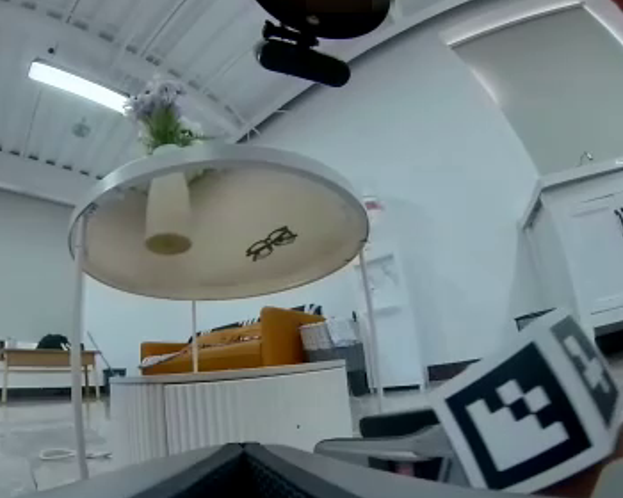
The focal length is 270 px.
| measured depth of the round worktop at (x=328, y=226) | 50 centimeters. |
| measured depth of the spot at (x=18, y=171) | 206 centimeters. |
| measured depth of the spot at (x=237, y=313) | 243 centimeters. |
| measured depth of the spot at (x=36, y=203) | 230 centimeters. |
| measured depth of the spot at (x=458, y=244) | 170 centimeters. |
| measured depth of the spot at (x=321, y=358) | 132 centimeters. |
